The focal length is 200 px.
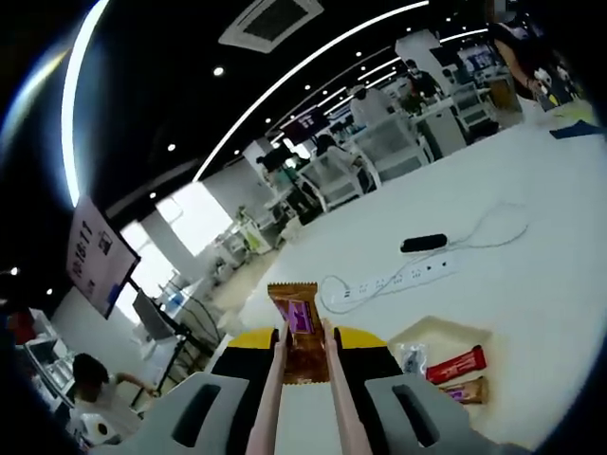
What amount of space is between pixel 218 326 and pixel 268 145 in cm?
590.4

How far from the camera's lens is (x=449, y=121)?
171.7 cm

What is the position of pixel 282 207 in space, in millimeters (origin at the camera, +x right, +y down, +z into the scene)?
(-518, -562, 4087)

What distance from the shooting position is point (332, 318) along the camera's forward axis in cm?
42.3

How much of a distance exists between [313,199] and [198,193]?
3.343 m

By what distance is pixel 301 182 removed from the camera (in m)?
4.232

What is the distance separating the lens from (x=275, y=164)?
151.22 inches

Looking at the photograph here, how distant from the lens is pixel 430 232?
1.415 feet

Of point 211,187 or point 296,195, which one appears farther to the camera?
point 211,187

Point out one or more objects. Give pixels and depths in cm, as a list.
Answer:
- power strip (394, 280): 39.9 cm
- dark block (423, 244): 40.1 cm
- container (446, 346): 19.8 cm

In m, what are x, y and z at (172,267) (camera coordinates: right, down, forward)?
(-3.157, 0.781, 3.875)

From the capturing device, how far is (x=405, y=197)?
651 mm

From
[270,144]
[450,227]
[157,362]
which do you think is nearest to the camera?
[450,227]

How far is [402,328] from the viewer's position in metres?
0.290

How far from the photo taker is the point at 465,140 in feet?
5.770

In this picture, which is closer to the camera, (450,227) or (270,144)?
(450,227)

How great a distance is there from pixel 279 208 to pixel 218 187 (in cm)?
263.3

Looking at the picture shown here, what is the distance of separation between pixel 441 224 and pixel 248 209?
367.6 centimetres
